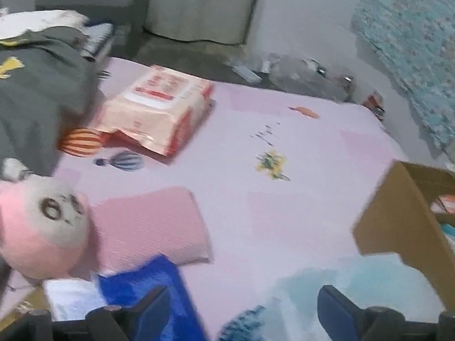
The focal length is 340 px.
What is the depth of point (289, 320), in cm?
24.7
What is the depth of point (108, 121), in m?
0.41
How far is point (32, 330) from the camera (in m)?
0.08
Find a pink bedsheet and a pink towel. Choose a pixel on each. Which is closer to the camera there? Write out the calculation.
Pink bedsheet: at (269, 229), depth ≈ 39.0 cm
Pink towel: at (138, 227), depth ≈ 32.7 cm
Compare the depths: 32.7 < 39.0
Closer to the camera: pink towel
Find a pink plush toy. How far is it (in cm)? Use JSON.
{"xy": [34, 217], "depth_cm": 22.4}
